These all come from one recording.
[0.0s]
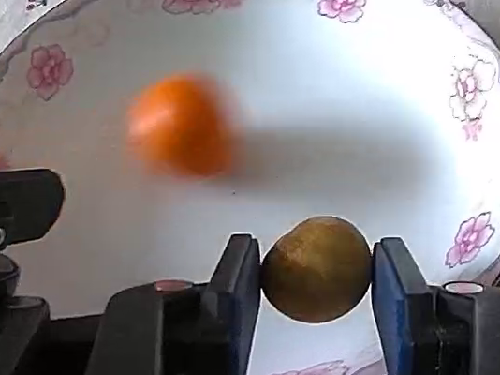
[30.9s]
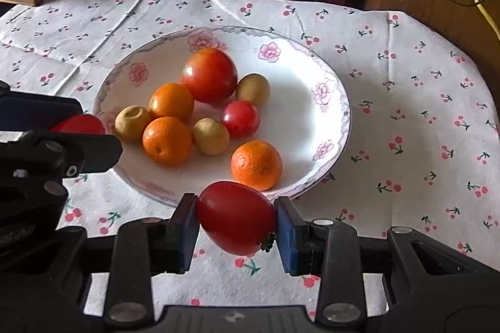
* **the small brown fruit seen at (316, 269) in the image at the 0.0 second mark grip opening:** 2.3 centimeters
